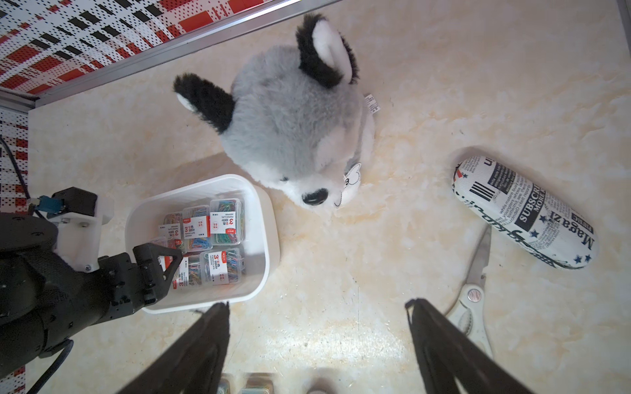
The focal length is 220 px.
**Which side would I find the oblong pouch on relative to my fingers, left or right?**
Confirmed: right.

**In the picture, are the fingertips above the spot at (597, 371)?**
Yes.

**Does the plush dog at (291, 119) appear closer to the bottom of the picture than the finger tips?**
No.

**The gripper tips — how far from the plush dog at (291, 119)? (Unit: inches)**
That's about 4.1 inches.

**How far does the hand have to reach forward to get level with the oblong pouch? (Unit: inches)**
About 6.2 inches, forward only.

